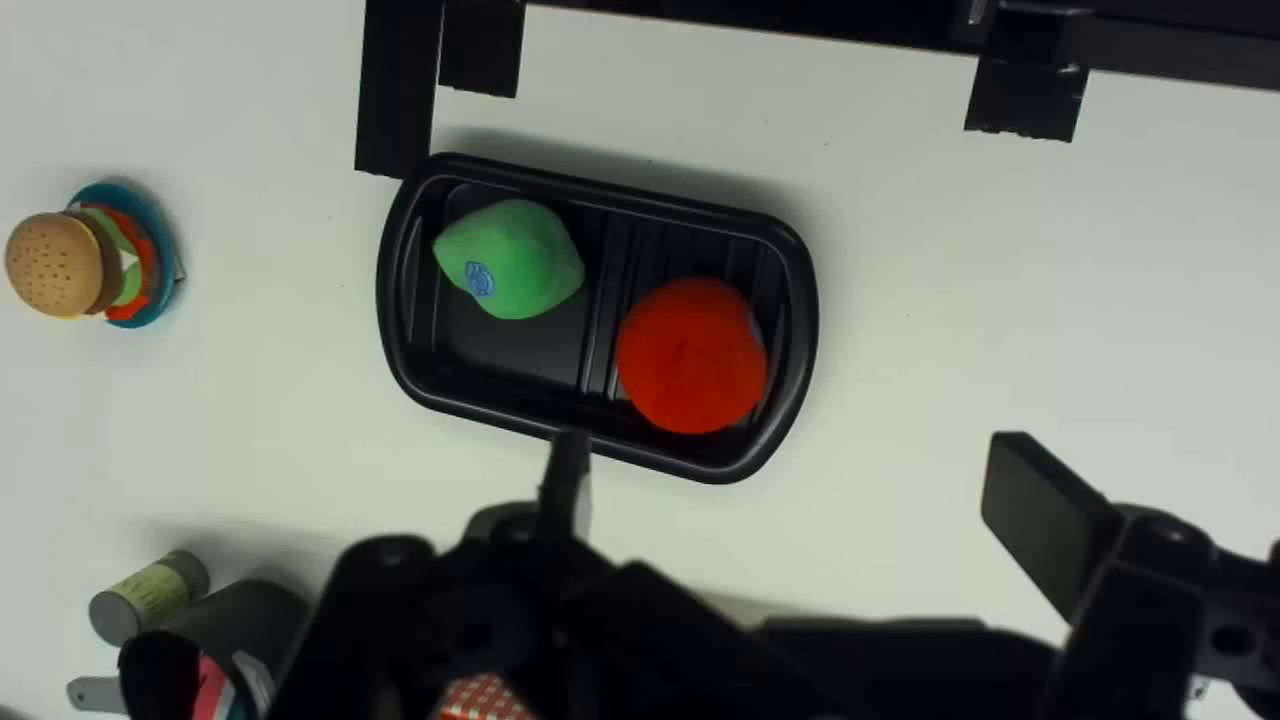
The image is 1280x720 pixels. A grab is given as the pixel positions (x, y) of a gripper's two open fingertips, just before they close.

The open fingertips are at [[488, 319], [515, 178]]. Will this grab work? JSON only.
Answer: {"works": true}

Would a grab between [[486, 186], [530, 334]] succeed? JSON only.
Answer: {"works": true}

